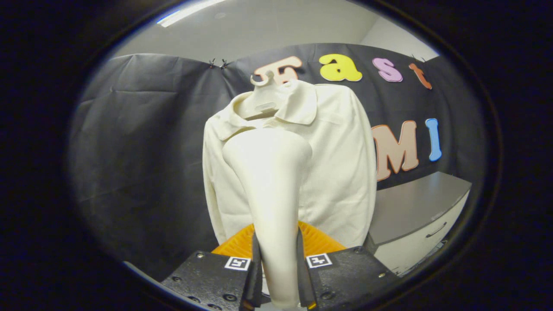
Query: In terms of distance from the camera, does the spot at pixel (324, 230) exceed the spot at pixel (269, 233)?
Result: yes
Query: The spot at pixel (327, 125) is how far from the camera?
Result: 25.8 cm
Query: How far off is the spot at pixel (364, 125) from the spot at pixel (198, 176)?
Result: 63.3 cm
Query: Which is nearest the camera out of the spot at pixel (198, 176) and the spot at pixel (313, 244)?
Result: the spot at pixel (313, 244)
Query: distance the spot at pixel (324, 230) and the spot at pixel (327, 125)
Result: 25.2 cm
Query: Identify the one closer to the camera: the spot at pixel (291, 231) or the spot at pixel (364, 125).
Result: the spot at pixel (291, 231)
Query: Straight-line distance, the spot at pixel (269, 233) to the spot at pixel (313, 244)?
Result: 3.4 cm
